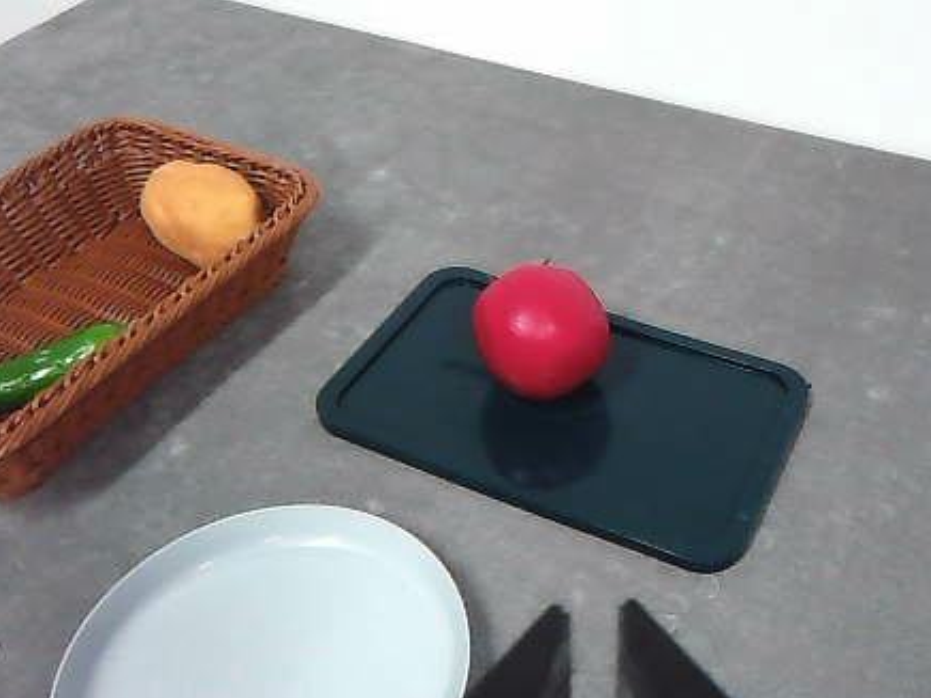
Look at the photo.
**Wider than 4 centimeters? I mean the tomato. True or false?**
true

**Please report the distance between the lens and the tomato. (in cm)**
52.8

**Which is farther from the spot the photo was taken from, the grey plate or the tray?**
tray

